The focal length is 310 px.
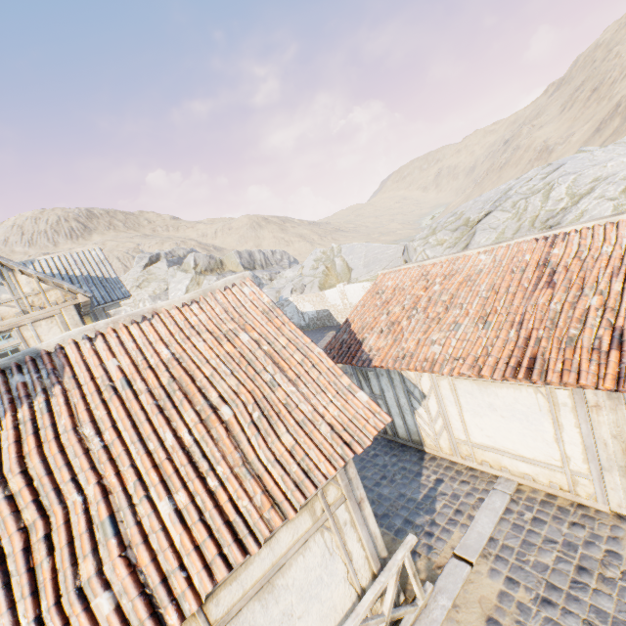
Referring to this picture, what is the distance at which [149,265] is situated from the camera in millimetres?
56844

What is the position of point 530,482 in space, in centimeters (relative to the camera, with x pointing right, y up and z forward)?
(442, -344, 635)

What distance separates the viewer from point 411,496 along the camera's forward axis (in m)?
7.21

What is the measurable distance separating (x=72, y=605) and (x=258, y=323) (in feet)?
13.9

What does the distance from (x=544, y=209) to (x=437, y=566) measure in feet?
52.7

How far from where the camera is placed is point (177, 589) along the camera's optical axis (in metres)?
3.33

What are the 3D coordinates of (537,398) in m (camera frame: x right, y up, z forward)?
(4.05, -1.54, 5.64)

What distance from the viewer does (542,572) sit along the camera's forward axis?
497 centimetres

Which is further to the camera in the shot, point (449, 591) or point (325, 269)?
point (325, 269)

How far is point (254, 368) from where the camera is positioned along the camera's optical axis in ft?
17.7

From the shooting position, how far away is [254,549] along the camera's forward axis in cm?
364

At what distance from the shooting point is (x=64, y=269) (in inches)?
559

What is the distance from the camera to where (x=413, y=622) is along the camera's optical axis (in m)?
4.81

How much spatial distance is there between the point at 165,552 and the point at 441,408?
6.13 meters

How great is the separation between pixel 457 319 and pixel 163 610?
653 centimetres

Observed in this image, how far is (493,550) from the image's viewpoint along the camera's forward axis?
553 cm

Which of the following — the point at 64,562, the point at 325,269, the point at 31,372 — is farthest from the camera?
the point at 325,269

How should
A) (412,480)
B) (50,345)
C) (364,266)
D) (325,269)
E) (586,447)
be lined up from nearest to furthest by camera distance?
(50,345)
(586,447)
(412,480)
(364,266)
(325,269)

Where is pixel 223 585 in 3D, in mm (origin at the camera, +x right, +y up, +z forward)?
(-1015, -3090, 3551)

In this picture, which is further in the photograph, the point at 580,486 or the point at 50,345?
the point at 580,486

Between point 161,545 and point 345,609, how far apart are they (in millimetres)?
2912

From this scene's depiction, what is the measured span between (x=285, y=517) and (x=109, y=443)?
8.33ft
